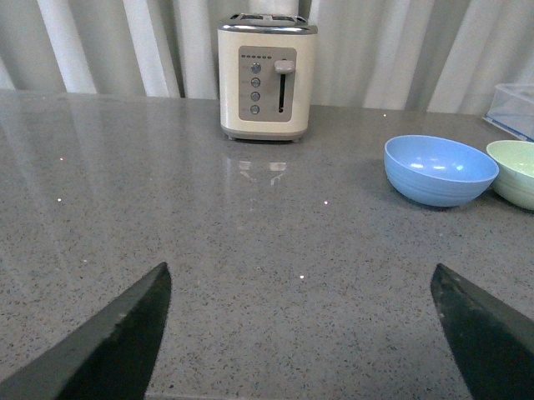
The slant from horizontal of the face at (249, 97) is 88°.
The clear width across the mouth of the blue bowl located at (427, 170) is 5 inches.
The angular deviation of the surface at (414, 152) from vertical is 22°.
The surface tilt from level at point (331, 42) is 84°.
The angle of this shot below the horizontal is 31°.
